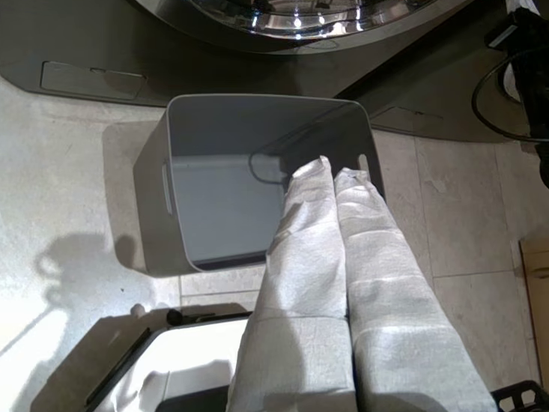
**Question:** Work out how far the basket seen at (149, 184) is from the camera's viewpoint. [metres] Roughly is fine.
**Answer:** The basket seen at (149, 184) appears at a camera distance of 0.85 metres.

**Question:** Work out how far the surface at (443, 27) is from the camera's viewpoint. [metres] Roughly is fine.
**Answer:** The surface at (443, 27) appears at a camera distance of 0.88 metres.

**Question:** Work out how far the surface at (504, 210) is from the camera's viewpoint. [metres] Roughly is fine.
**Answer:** The surface at (504, 210) appears at a camera distance of 1.47 metres.

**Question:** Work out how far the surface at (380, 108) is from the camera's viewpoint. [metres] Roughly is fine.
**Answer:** The surface at (380, 108) appears at a camera distance of 1.14 metres.

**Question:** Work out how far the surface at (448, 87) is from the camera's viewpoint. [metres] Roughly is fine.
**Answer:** The surface at (448, 87) appears at a camera distance of 1.03 metres.

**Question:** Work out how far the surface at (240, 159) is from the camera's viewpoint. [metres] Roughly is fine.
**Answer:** The surface at (240, 159) appears at a camera distance of 1.07 metres.

